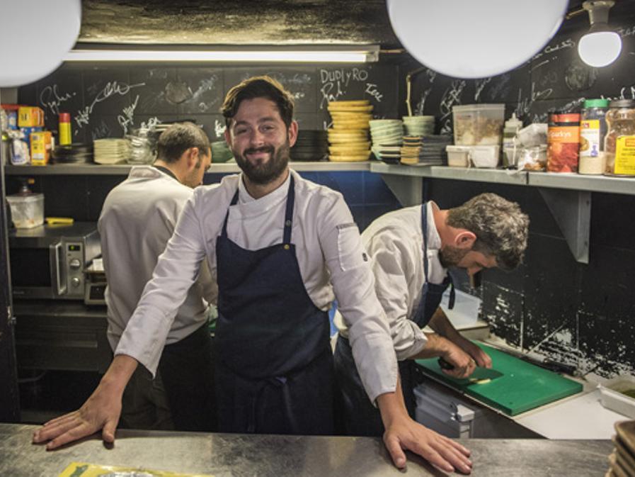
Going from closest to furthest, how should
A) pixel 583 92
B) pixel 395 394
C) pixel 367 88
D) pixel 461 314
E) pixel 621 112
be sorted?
pixel 395 394
pixel 621 112
pixel 583 92
pixel 461 314
pixel 367 88

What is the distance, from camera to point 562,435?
2.23 meters

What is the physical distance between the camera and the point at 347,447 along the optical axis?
5.38 feet

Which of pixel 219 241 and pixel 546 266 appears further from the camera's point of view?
pixel 546 266

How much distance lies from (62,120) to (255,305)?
8.42ft

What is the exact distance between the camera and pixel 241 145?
2068 mm

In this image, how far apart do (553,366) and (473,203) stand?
2.78 feet

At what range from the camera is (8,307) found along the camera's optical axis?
9.52ft

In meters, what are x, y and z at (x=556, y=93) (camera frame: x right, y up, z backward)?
(1.02, 0.62, -2.77)

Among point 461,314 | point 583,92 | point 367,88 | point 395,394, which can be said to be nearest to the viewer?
point 395,394

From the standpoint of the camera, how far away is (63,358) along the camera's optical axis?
11.6ft

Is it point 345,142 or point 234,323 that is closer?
point 234,323

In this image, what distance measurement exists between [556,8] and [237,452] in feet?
4.18

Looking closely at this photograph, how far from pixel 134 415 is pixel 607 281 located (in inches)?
86.0

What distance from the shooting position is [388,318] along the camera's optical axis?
2.21 metres

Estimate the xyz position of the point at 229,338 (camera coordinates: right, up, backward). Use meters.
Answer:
(-0.31, -0.35, -2.18)

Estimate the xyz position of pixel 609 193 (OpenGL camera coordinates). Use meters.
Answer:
(1.14, 0.17, -2.55)

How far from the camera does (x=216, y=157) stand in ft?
12.6

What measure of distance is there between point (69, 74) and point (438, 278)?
289 centimetres

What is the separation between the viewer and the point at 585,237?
2651 millimetres

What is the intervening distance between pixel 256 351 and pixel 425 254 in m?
0.76

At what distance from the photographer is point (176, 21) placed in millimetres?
2344
